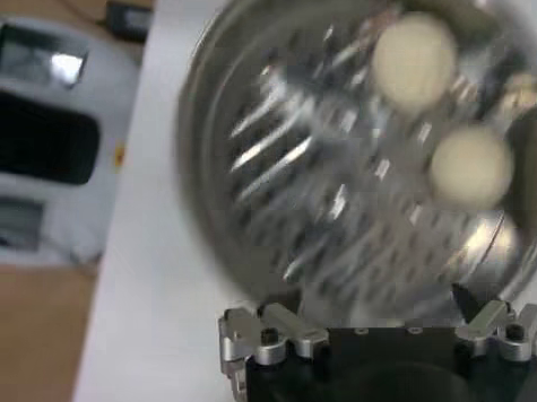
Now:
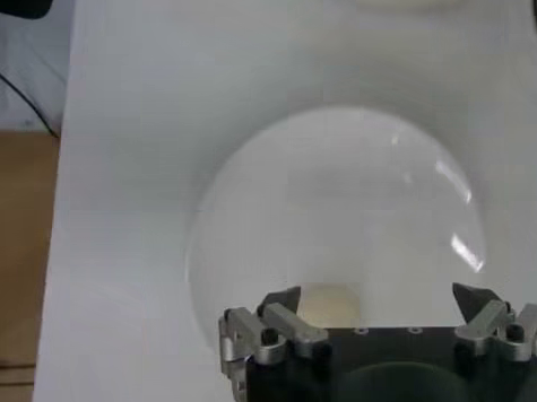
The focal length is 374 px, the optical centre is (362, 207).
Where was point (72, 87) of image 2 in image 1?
[87, 366]
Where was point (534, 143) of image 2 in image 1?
hidden
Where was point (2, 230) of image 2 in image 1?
[35, 340]
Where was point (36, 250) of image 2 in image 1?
[61, 358]
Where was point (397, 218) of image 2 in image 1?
out of view
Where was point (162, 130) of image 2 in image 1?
[153, 394]
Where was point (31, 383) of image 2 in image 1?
out of view
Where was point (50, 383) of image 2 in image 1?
out of view
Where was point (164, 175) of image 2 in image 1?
out of view
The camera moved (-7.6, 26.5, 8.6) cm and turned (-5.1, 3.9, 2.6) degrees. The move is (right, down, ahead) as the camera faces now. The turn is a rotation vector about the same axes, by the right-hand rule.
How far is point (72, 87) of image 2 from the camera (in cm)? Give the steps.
Match in image 1: (87, 366)
Lens distortion: small
Without the rotation = (87, 366) rotated by (5.1, -3.9, -2.6) degrees = (64, 348)
Parallax in y = 348 − 87 = 261 px
Pixels from centre = 348 − 207 = 141 px
Depth = (focal length × move down − pixels from centre × move ahead) / parallax = (374 × 26.5 − 141 × 8.6) / 261 = (9911 − 1212.6) / 261 = 8698.4 / 261 = 33.3 cm
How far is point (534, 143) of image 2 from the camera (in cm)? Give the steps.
Match in image 1: hidden, so can't triangulate
Estimated depth ≈ 45.7 cm
